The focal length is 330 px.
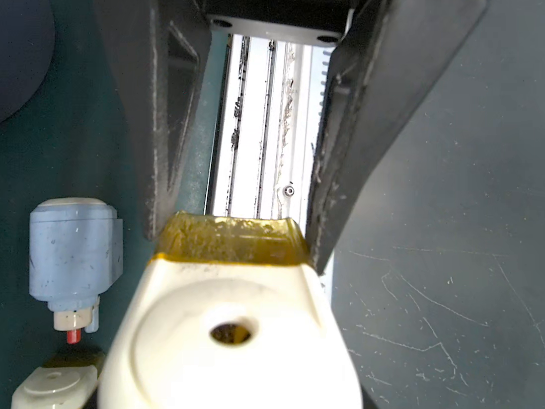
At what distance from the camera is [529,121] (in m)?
0.44

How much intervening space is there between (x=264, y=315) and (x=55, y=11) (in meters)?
0.37

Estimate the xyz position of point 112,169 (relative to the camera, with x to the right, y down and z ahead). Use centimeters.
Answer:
(-15.3, -3.2, 29.8)

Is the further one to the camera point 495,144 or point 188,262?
point 495,144

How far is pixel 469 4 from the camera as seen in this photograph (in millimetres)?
70

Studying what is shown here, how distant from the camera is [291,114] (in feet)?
1.16

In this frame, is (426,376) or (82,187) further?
(426,376)

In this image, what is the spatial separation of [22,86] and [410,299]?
416 mm

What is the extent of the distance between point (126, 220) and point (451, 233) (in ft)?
1.11

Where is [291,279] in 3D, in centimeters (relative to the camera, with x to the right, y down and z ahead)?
(0.4, 1.6, 8.0)

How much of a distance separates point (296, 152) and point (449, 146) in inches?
7.09

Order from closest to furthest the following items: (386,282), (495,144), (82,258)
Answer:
(82,258)
(386,282)
(495,144)

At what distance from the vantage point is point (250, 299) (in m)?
0.07

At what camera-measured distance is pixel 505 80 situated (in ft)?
1.42

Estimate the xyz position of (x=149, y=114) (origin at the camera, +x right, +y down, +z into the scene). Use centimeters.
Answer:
(-3.1, -2.2, 8.0)

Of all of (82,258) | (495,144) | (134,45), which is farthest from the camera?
(495,144)

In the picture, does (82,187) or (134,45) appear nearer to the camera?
(134,45)

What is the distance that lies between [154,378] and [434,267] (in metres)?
0.38

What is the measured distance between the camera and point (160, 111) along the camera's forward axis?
8.1cm

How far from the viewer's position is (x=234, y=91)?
0.34m

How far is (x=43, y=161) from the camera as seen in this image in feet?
0.92

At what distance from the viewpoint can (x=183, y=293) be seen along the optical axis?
0.07m

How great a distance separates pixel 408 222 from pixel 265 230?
1.039 feet
